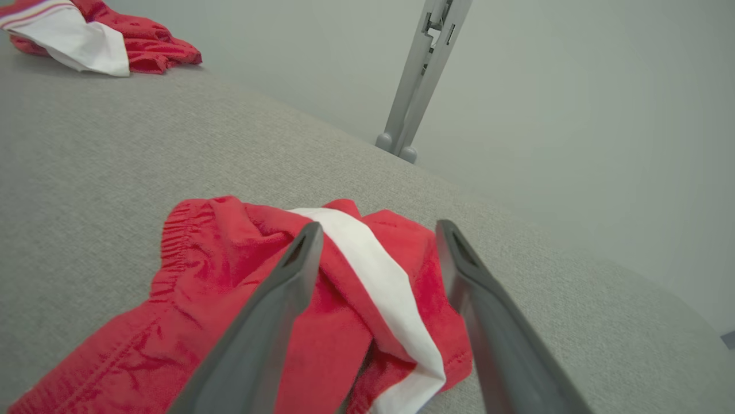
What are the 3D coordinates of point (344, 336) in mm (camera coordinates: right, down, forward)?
(-10, 55, 120)

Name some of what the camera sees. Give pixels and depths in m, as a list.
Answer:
- red garment (218,271): 0.142 m

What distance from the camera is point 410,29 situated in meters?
0.554

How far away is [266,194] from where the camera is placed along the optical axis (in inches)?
10.20

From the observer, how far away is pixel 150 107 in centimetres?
31.0

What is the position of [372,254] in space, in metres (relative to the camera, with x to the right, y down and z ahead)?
(0.003, 0.023, 0.135)

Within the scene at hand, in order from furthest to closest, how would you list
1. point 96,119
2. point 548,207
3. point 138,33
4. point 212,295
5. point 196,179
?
point 548,207, point 138,33, point 96,119, point 196,179, point 212,295

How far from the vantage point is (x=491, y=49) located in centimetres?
51.1

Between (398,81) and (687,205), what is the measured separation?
0.617 m

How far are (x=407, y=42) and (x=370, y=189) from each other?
0.414 meters

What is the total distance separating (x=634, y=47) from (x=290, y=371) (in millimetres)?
642

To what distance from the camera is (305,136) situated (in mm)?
358

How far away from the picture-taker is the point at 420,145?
2.199ft

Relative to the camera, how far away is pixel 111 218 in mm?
204

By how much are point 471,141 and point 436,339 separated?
53.1cm

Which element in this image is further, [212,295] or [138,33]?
[138,33]

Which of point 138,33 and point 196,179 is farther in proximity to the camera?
point 138,33

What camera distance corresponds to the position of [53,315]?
0.510ft
